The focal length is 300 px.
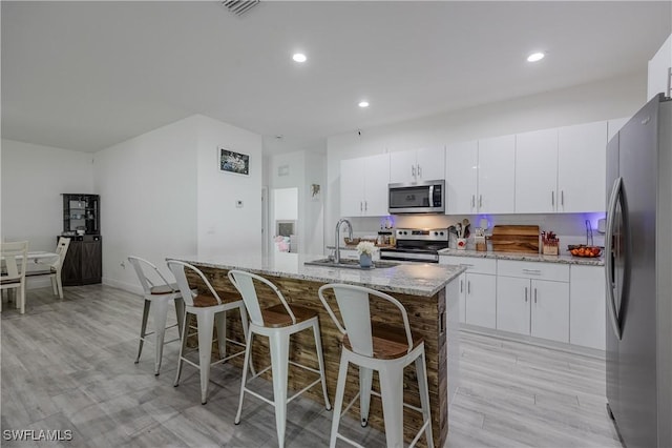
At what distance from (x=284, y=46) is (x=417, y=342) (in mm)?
2535

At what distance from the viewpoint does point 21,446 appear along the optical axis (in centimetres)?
175

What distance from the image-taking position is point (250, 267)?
2205mm

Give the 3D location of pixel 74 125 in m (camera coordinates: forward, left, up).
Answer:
(4.83, 4.16, 1.56)

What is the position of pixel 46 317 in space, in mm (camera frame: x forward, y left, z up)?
(4102, 3903, -1254)

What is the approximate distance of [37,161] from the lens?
5.95 meters

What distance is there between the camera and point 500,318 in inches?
129

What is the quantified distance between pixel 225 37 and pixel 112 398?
289cm

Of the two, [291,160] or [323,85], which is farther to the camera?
[291,160]

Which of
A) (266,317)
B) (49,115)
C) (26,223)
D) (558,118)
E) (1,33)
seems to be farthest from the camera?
(26,223)

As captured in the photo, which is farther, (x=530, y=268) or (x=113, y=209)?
(x=113, y=209)

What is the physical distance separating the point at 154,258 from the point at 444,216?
4.54 metres

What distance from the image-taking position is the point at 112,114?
430cm

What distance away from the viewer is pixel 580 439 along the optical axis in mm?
1787

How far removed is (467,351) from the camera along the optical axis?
2.99 m

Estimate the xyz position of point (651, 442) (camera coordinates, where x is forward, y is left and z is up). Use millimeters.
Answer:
(1352, -1403, -969)

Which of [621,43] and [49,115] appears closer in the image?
[621,43]

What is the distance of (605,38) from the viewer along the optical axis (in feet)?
8.16

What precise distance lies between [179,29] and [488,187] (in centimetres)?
349

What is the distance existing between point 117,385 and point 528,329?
3786 mm

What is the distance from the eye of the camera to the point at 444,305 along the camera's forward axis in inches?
70.3

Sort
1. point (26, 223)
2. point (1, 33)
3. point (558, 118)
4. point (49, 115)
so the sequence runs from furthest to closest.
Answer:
1. point (26, 223)
2. point (49, 115)
3. point (558, 118)
4. point (1, 33)

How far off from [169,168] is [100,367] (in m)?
2.97
